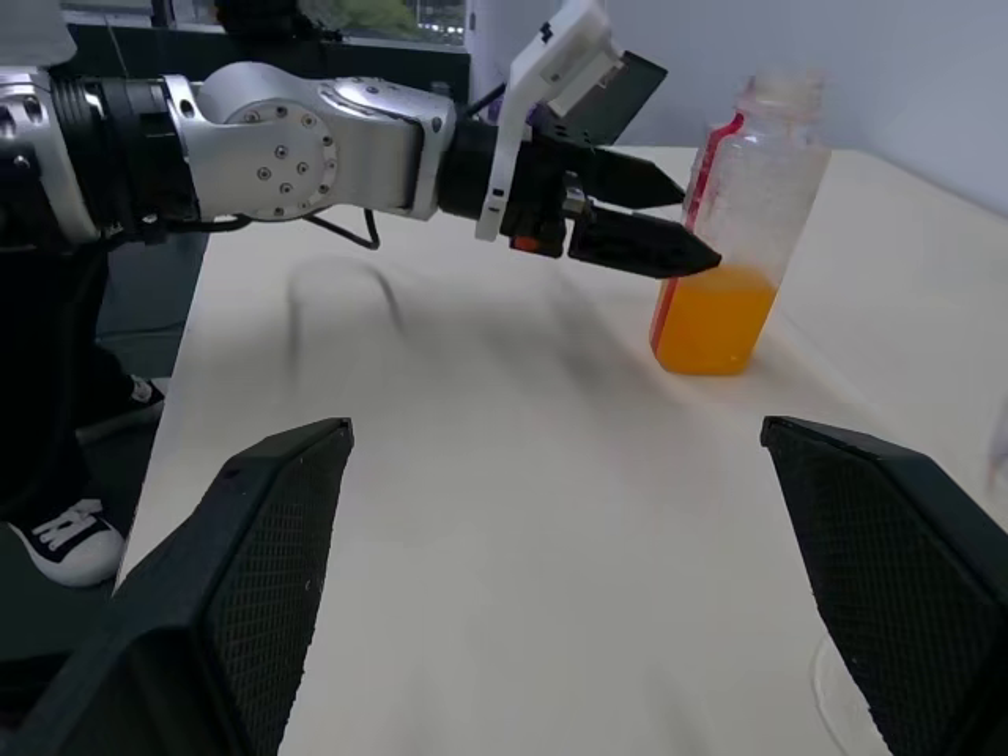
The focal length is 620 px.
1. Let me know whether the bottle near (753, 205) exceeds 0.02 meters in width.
Yes
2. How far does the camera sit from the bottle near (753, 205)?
0.292 meters from the camera.
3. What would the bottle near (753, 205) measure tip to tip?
My estimate is 0.156 meters.
